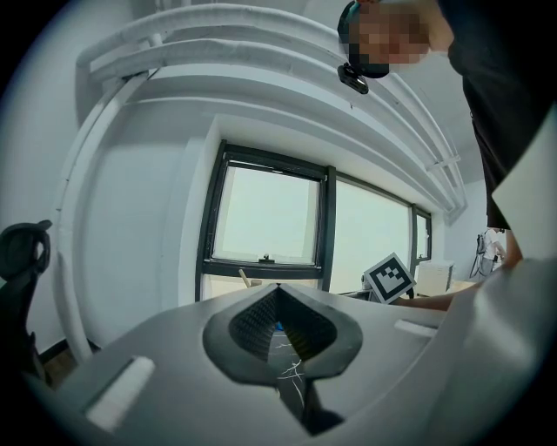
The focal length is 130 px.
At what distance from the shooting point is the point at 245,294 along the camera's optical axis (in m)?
0.084

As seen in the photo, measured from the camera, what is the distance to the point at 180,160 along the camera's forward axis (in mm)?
538

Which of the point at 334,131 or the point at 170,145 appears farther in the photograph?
the point at 334,131

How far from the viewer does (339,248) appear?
108.6cm

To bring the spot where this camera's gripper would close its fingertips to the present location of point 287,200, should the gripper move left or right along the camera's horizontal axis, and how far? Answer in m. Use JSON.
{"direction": "right", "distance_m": 0.068}

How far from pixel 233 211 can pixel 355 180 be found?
3.919 ft

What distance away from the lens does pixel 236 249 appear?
35.93 inches

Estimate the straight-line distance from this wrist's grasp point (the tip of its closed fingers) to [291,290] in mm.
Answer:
17

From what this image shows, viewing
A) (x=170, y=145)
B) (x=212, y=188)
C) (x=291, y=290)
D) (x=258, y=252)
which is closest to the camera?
(x=291, y=290)

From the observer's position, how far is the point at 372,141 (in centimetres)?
92.4

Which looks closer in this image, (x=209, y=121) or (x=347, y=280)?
(x=209, y=121)

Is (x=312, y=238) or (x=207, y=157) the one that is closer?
(x=207, y=157)

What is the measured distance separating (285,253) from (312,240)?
0.831ft

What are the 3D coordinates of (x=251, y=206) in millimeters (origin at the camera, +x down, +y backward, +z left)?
(-96, -968, 197)

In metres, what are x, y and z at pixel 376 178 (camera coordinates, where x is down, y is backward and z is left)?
(-0.421, -1.114, -0.994)

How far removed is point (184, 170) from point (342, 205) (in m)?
1.224

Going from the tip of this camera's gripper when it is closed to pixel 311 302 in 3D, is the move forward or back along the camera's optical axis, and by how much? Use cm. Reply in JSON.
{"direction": "back", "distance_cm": 3.6}

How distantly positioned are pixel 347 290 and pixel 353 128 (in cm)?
142.6

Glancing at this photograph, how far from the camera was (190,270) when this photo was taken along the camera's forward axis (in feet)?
2.041

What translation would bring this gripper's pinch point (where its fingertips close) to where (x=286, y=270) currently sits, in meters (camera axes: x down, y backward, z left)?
(0.316, -0.805, -0.054)

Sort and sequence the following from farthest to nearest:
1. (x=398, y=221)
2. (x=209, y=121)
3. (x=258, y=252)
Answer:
(x=398, y=221) > (x=258, y=252) > (x=209, y=121)

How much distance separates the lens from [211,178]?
0.805m

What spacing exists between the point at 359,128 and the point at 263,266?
1299mm

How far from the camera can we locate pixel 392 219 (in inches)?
54.44

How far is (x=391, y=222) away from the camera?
1365 millimetres

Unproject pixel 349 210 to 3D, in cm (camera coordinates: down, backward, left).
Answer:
(-9.0, -117.1, -68.6)

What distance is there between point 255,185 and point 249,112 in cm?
51.0
